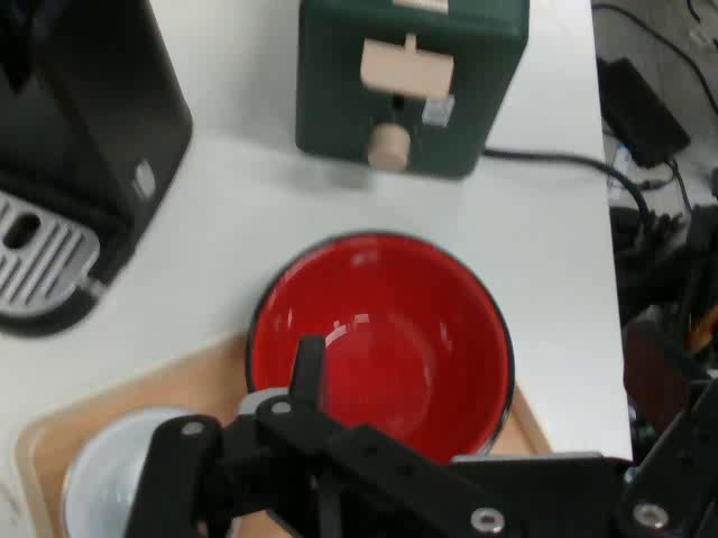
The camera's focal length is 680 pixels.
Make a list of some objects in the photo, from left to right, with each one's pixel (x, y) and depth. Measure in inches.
1. black coffee machine: [95, 126]; 14.0 in
2. white bowl: [100, 487]; 14.9 in
3. wooden tray: [211, 381]; 17.0 in
4. green toaster: [416, 86]; 14.5 in
5. red bowl: [419, 351]; 17.5 in
6. black power adapter: [652, 135]; 46.2 in

